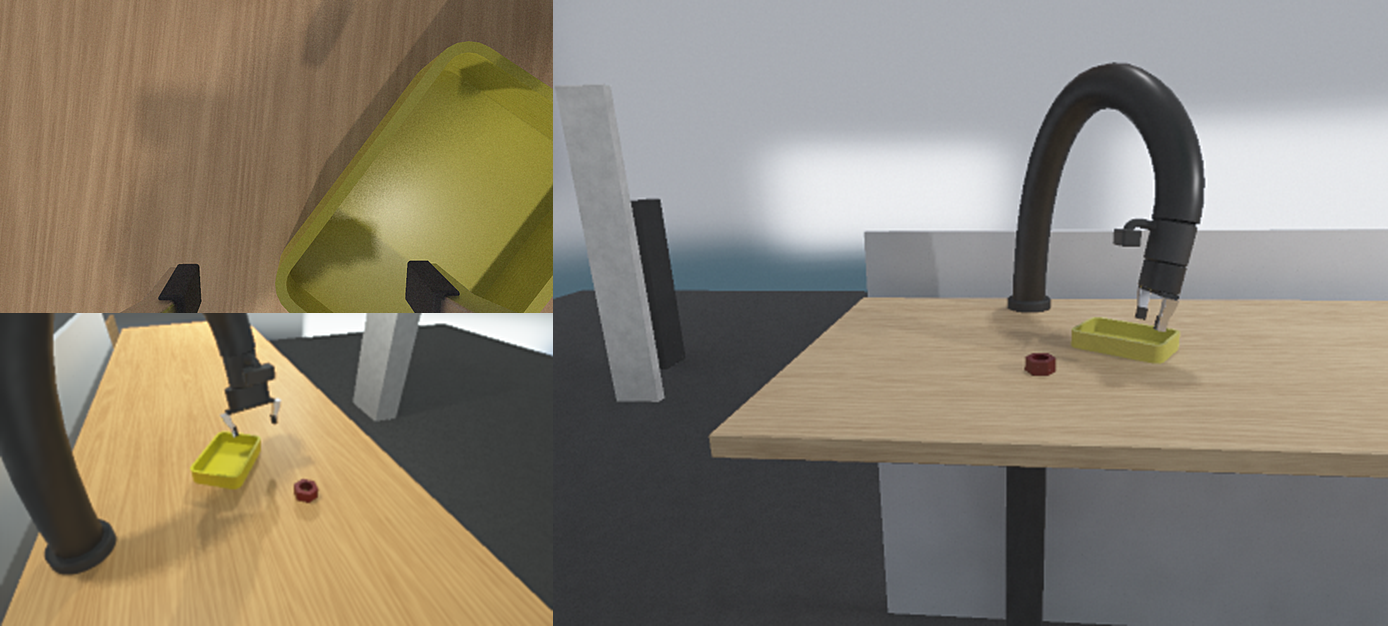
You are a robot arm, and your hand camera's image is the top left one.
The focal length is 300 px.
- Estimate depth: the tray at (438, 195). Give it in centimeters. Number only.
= 15.9
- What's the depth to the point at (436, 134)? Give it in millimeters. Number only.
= 160
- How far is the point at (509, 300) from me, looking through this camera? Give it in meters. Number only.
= 0.141
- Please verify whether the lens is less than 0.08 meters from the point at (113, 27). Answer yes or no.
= No.
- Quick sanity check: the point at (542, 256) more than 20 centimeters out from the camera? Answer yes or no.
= No.
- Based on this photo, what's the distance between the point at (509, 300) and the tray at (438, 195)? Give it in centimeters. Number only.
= 5.5
